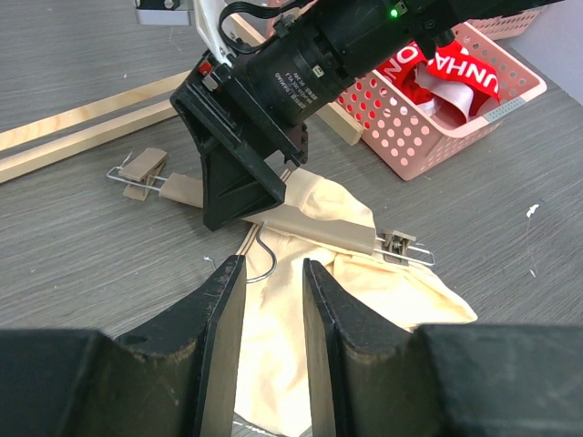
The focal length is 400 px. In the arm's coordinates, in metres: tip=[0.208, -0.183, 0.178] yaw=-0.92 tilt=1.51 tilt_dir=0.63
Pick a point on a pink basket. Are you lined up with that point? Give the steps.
Pink basket: pixel (413, 138)
Where the gripper would land if lowered straight down: (223, 382)
Gap right in the image ≈ 0.166 m
Gap up in the image ≈ 0.226 m
Image right, in the arm's axes = (cos(yaw), sin(yaw)) = (cos(-0.92), sin(-0.92)) = (0.606, -0.796)
Image up, in the arm's axes = (-sin(yaw), cos(yaw)) = (0.796, 0.606)
Move = gap right × image right + gap up × image up = 0.166 × (0.606, -0.796) + 0.226 × (0.796, 0.606) = (0.280, 0.005) m
Target = tip + move = (0.208, -0.183) + (0.280, 0.005) = (0.488, -0.178) m
Length of the move = √(0.280² + 0.005²) = 0.280 m
Lined up (within 0.02 m)? 0.280 ≥ 0.02, so no
